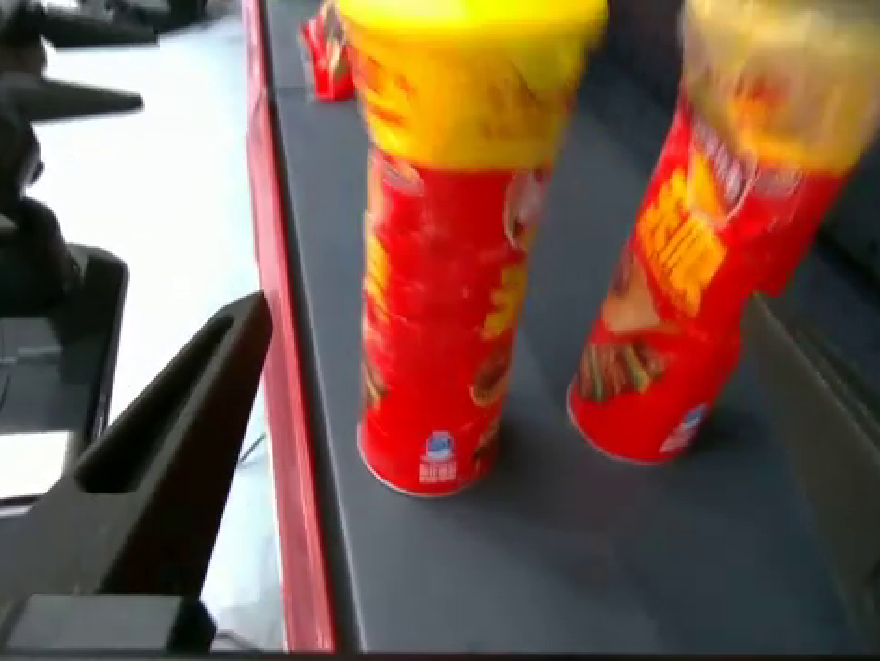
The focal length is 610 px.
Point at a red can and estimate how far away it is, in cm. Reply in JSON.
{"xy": [451, 220], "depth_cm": 17.7}
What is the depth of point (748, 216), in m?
0.19
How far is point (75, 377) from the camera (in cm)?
47.0
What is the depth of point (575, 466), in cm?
30.3
